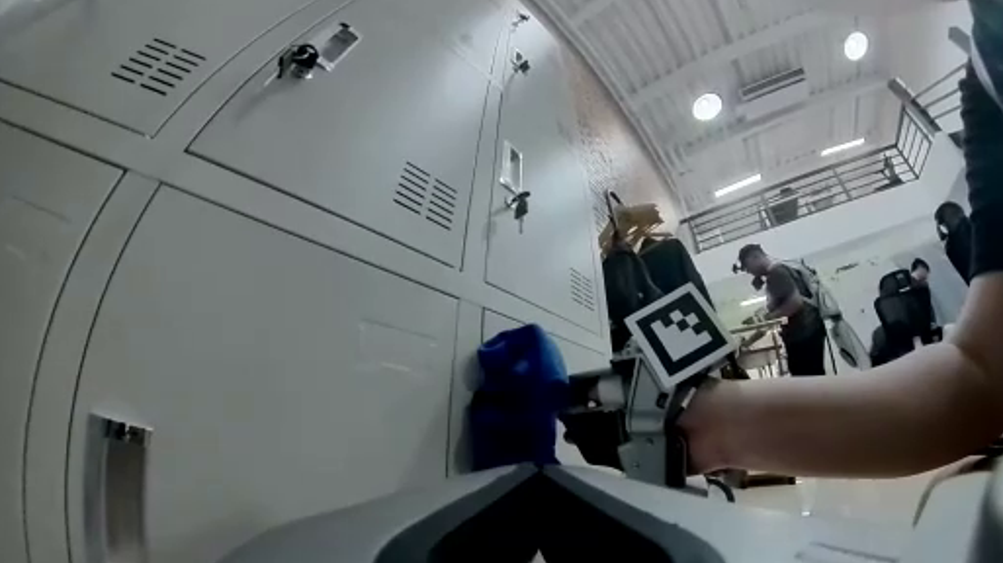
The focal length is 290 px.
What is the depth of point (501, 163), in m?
0.400
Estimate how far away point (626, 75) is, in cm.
343.5
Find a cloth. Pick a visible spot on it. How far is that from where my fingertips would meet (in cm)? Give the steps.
Where the fingertips would meet: pixel (555, 461), depth: about 11.0 cm
Cloth: pixel (517, 397), depth: about 24.1 cm
Ahead = object depth - fingertip depth = 24.1 - 11.0 = 13.1 cm
Right of the fingertips: about -2.3 cm
Down from the fingertips: about 0.6 cm
Straight-line distance = sqrt(ahead^2 + right^2 + down^2) = sqrt(13.1^2 + (-2.3)^2 + 0.6^2) = 13.3 cm
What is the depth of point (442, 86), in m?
0.340
